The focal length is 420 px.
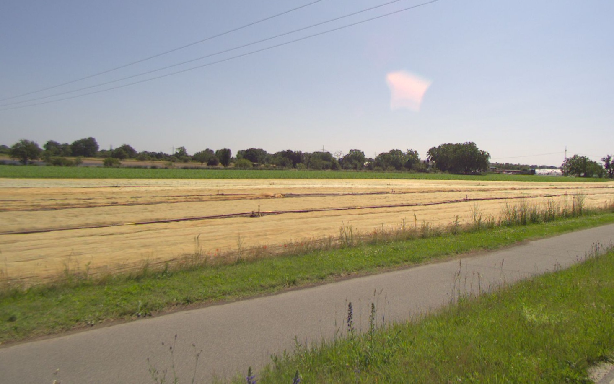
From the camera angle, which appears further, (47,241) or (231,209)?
(231,209)

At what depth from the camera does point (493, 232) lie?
12700 mm

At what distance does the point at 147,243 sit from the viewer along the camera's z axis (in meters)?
11.1

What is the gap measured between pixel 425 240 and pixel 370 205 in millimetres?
14297

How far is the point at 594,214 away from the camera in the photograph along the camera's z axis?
18910 millimetres

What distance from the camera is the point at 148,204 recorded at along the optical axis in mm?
26523

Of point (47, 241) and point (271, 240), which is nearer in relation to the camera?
point (271, 240)

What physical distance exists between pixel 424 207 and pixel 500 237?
12.4 m

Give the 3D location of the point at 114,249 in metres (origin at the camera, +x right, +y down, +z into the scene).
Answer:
(-4.72, 1.35, 10.65)

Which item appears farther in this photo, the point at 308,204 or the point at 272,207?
the point at 308,204

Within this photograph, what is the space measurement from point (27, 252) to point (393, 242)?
8759 mm

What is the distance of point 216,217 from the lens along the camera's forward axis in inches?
745

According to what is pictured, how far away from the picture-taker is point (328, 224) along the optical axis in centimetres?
1554

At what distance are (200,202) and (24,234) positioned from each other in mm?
12674

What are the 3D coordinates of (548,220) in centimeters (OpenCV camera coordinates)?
(981, 111, 1636)

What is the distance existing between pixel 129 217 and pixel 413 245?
13.0 meters

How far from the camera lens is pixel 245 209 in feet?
70.3

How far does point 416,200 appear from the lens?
29.3 meters

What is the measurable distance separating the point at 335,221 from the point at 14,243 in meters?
9.96

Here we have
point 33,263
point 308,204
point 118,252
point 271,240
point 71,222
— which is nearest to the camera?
point 33,263

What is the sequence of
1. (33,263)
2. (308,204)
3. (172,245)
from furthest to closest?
(308,204), (172,245), (33,263)

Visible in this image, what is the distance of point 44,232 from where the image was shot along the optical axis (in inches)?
565

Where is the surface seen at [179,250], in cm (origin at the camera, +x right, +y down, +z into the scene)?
(-304, 133, 1024)
